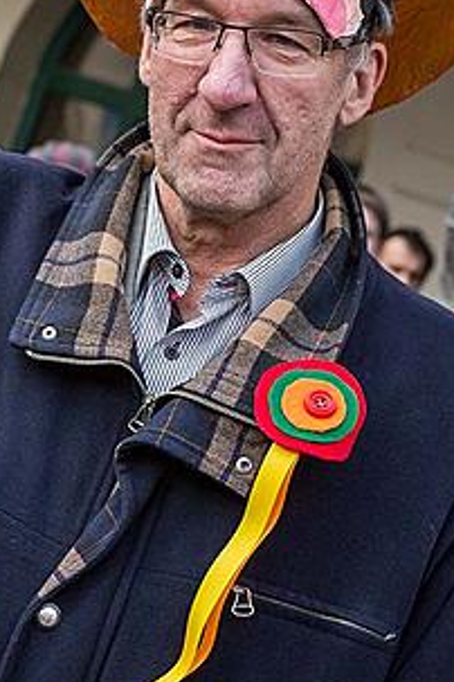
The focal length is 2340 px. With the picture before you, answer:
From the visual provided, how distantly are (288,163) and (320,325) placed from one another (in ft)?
0.61

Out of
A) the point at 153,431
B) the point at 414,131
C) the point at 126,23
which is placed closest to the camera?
the point at 153,431

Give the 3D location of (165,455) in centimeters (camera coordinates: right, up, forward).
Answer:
(-6, -11, 229)

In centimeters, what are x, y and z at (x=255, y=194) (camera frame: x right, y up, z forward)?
(3, 15, 236)

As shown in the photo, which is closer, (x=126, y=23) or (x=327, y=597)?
(x=327, y=597)

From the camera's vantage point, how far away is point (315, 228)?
8.26 feet

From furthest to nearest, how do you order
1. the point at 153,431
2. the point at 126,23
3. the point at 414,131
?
the point at 414,131 → the point at 126,23 → the point at 153,431

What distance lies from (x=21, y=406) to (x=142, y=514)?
0.18 metres

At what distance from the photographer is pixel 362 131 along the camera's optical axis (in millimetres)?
11485

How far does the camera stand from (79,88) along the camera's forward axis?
40.6ft

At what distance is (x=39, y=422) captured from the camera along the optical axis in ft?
7.75

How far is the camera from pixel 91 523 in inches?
90.6

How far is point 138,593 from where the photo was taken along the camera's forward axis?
2.29 metres

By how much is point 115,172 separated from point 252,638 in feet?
1.76

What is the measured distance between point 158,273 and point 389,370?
27 cm

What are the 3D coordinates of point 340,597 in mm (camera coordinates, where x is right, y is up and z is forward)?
(114, -256, 2351)

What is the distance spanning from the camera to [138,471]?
2299 millimetres

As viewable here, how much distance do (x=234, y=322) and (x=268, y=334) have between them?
6 cm

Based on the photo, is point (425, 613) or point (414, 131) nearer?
point (425, 613)

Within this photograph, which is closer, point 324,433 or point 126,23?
point 324,433

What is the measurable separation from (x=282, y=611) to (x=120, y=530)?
19 cm

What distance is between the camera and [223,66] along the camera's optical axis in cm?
231

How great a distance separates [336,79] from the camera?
7.99 feet
